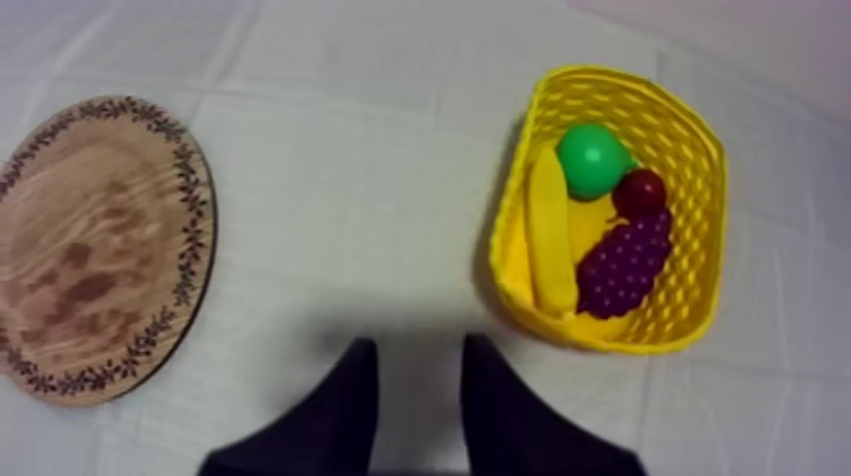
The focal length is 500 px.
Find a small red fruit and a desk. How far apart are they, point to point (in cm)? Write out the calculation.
Small red fruit: pixel (641, 190), depth ~ 39.4 cm
Desk: pixel (356, 166), depth ~ 41.9 cm
Offset in the image plane ~ 24.4 cm
Depth offset = 41.9 - 39.4 = 2.5 cm
Distance = sqrt(offset in the image plane**2 + depth offset**2) = sqrt(24.4**2 + 2.5**2) = 24.5 cm
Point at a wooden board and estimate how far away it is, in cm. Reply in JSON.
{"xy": [94, 247], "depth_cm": 37.1}
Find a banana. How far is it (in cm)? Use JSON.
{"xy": [550, 233], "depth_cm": 38.5}
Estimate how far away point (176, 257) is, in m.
0.371
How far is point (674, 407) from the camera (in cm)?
39.0
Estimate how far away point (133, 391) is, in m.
0.344
